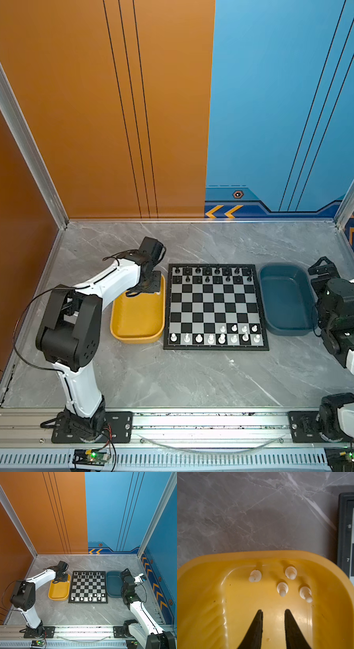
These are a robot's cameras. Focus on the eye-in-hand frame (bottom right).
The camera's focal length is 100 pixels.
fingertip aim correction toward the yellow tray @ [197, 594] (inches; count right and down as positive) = (-3.3, -0.2)
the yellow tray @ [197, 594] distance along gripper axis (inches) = 0.9
